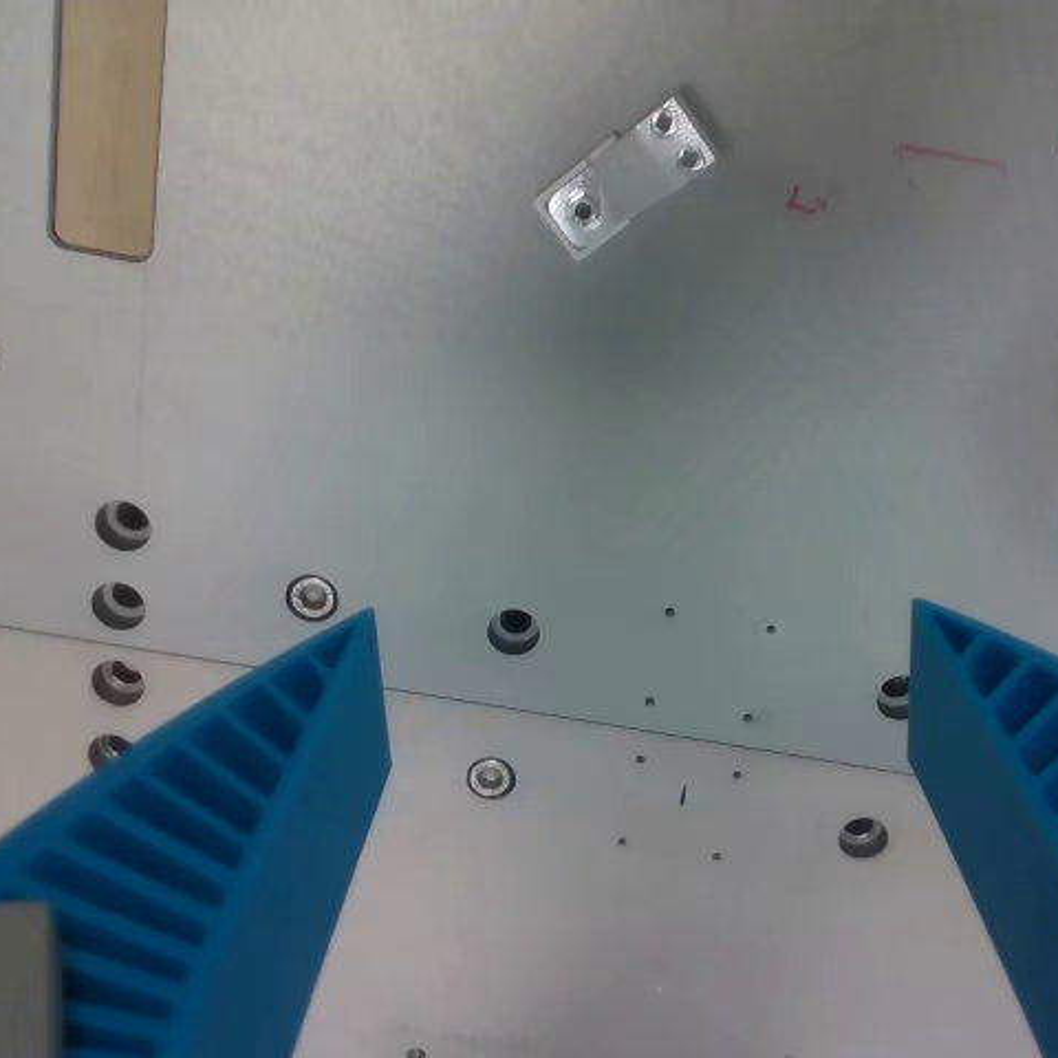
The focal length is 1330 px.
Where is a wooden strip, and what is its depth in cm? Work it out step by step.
Position in the image: (109, 122)
Opposite edges: (54, 125), (159, 131)
Apparent size = √((159 - 54)² + (131 - 125)²) = 105 px
True size ≈ 3.1 cm
Depth = focal length × true size / apparent size = 1330 × 3.1 / 105 = 39.3 cm
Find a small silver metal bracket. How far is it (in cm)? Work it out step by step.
Position in the image: (627, 177)
Opposite edges: (551, 230), (697, 124)
Apparent size = √((697 - 551)² + (230 - 124)²) = 180 px
True size ≈ 5.3 cm
Depth = focal length × true size / apparent size = 1330 × 5.3 / 180 = 39.2 cm
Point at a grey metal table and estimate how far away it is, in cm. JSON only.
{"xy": [649, 397], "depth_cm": 43.6}
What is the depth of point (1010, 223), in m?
0.41
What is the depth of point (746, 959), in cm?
52.4
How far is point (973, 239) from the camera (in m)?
0.42
